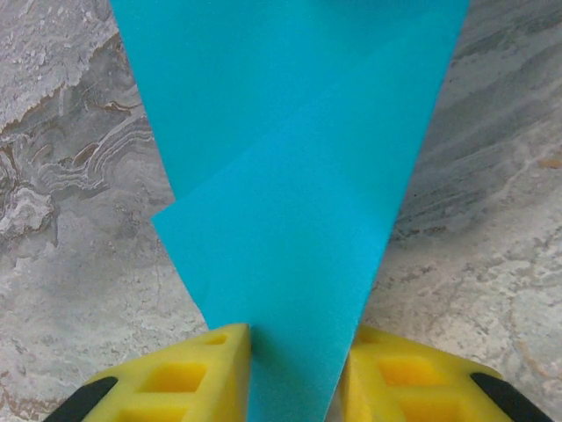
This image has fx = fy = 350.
Operator: up/down in my cam frame to face the paper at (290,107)
Robot: Up.
